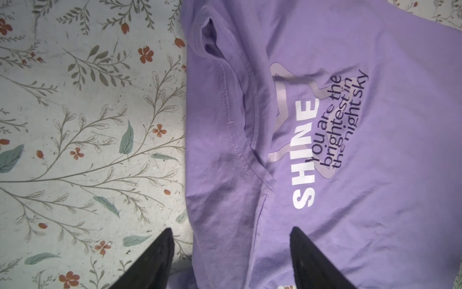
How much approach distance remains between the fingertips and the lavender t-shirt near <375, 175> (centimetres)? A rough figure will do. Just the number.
14
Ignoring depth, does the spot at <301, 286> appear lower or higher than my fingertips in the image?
lower
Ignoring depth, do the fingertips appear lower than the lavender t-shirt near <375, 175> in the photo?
yes
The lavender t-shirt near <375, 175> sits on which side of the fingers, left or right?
right
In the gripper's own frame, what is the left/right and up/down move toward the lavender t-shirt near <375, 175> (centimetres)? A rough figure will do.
right by 23, down by 6
